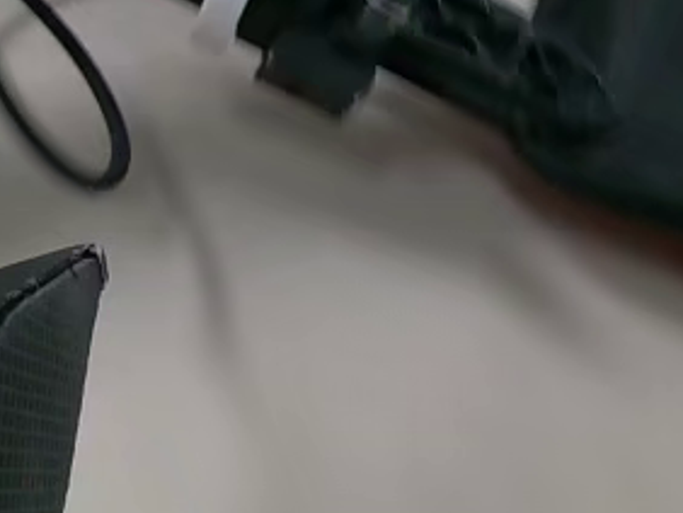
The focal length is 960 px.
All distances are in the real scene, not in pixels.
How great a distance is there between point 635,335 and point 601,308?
12 millimetres

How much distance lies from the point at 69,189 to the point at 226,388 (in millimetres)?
79

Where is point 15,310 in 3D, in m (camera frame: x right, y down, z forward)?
(-0.027, 0.004, 0.079)

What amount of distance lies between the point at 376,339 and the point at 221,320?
42 mm

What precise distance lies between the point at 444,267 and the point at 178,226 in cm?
7.8

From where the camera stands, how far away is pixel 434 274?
278mm

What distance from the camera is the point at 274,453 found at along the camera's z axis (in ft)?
0.755

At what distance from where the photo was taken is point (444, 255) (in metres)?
0.284

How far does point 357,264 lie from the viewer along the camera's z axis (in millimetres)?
275

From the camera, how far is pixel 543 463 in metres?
0.239

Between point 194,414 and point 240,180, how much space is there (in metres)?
0.083

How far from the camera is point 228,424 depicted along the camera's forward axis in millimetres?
233

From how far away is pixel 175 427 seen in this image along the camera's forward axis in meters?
0.230

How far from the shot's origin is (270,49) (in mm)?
242

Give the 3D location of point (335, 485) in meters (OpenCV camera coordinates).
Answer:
(-0.002, 0.053, 0.227)

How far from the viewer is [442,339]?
26.2cm

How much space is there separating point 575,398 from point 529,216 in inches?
2.63

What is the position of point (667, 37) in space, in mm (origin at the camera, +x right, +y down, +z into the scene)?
(111, -75, 323)
